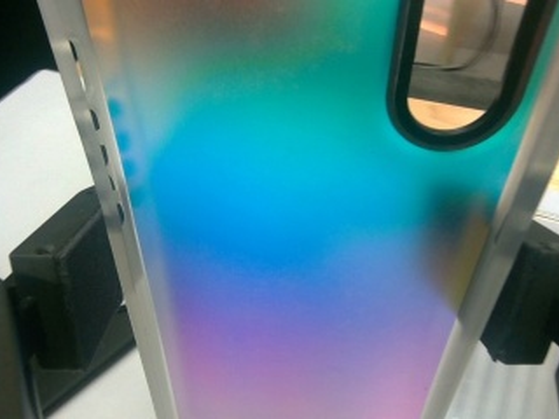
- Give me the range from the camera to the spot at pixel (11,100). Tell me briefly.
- 504mm.
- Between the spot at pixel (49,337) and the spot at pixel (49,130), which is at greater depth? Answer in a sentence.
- The spot at pixel (49,130) lies farther out.
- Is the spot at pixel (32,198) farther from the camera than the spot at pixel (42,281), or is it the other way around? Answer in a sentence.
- The more distant is the spot at pixel (32,198).
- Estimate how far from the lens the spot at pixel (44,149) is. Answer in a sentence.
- I'd say 425mm.
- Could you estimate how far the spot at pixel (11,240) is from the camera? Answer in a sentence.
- It's 346mm away.
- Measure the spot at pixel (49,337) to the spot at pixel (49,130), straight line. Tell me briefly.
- Looks like 462mm.
